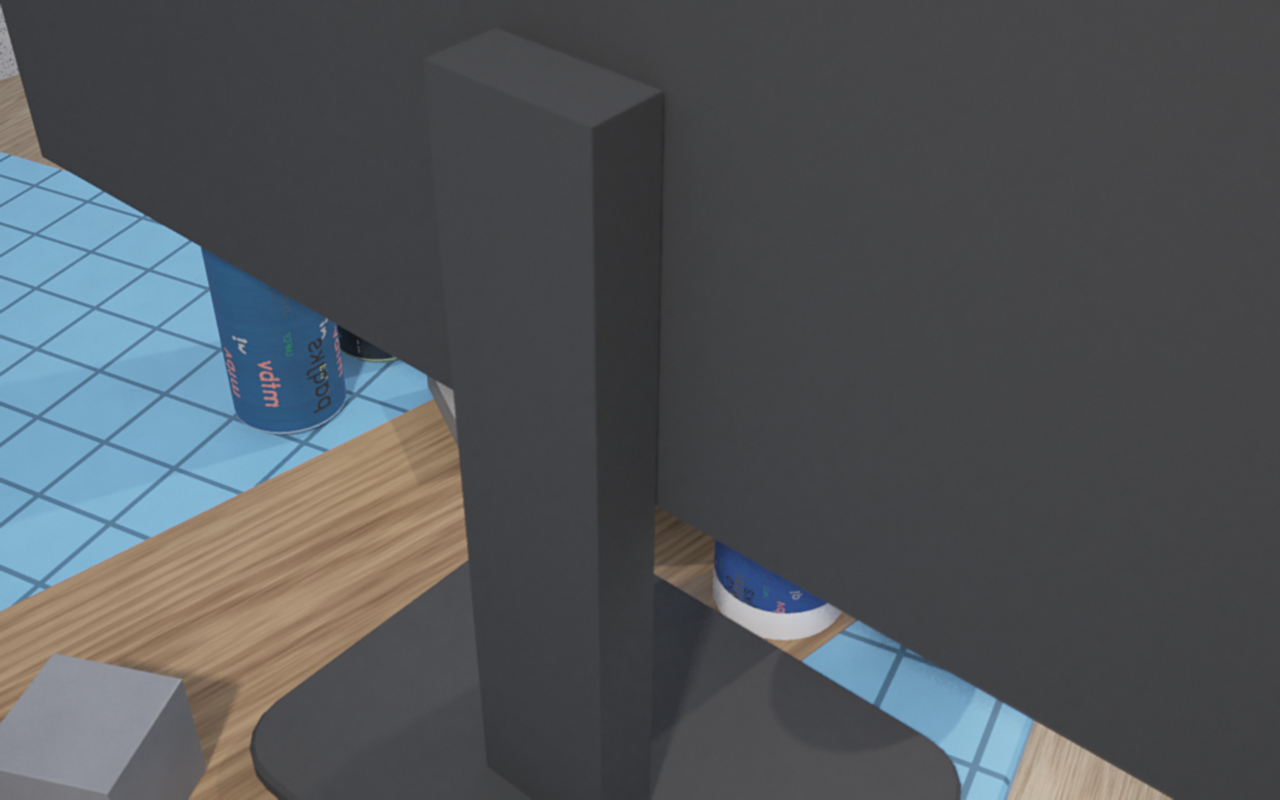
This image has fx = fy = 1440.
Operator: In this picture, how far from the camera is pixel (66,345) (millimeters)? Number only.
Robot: 736
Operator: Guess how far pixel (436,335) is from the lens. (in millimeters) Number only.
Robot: 454
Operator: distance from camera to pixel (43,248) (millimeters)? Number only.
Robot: 810
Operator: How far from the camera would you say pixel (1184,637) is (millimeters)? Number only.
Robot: 314
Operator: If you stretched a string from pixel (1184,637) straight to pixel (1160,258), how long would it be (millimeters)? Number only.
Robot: 90
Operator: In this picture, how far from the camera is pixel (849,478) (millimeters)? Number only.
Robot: 360
